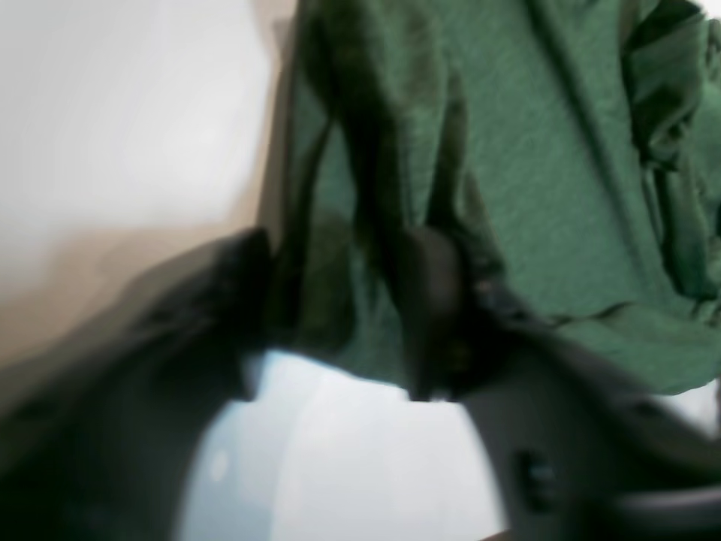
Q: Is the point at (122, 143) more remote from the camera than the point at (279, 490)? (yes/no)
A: no
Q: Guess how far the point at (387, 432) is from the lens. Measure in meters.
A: about 0.133 meters
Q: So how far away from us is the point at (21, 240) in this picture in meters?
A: about 0.080 meters
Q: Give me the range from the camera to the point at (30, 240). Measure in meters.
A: about 0.080 meters
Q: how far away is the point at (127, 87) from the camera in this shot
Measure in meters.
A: about 0.090 meters
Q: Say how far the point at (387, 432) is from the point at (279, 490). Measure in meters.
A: about 0.038 meters
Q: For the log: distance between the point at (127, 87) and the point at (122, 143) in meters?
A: about 0.013 meters
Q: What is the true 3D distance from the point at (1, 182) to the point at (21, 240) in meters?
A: about 0.012 meters
